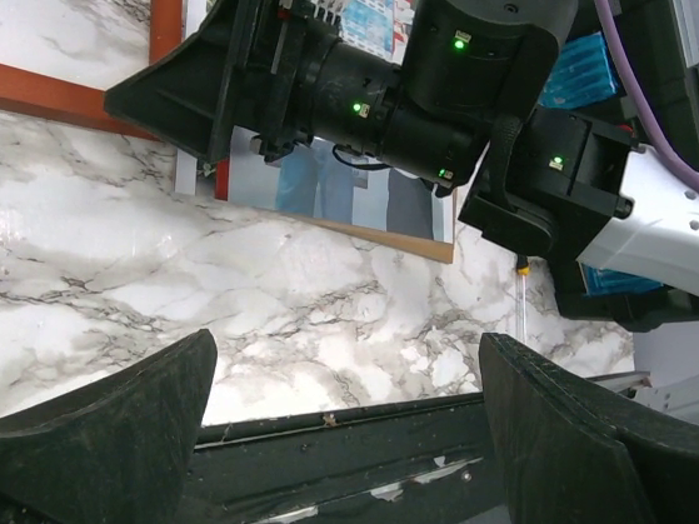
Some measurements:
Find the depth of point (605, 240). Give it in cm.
26.9 cm
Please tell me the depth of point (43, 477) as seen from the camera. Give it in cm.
7.0 cm
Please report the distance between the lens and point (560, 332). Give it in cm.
66.3 cm
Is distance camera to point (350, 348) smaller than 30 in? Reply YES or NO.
YES
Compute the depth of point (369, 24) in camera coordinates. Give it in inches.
19.6 in
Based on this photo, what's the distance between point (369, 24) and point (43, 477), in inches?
20.0 in
